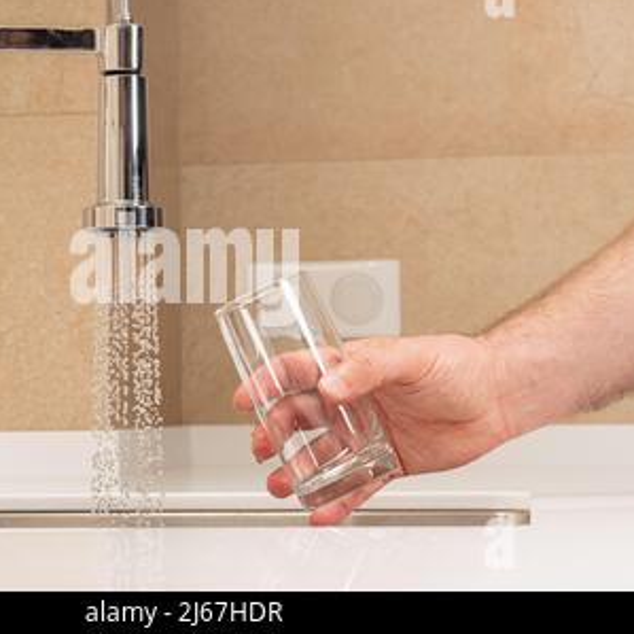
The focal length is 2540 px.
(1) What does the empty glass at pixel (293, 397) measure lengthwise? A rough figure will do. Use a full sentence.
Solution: The length of the empty glass at pixel (293, 397) is about 0.1 m.
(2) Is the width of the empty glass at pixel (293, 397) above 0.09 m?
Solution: No
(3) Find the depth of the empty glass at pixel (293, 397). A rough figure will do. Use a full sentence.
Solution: In this image, the depth of the empty glass at pixel (293, 397) is roughly 1.3 m.
